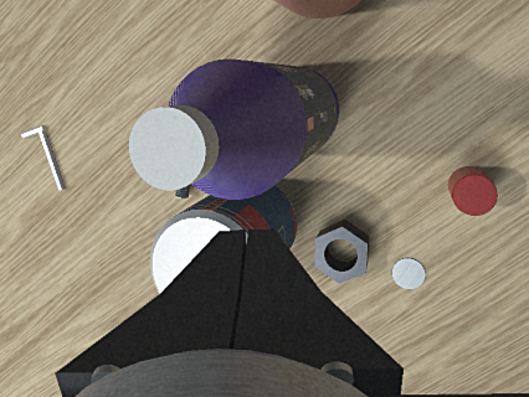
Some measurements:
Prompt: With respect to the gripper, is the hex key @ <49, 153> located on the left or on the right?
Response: Left, that's it.

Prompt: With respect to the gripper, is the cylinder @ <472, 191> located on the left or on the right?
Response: Right, that's it.

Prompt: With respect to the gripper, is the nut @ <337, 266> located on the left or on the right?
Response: Right, that's it.

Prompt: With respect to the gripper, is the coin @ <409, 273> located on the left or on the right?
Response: Right, that's it.

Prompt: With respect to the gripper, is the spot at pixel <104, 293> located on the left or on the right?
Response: Left, that's it.

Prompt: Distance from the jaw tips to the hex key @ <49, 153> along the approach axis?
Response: About 29 centimetres, forward only.

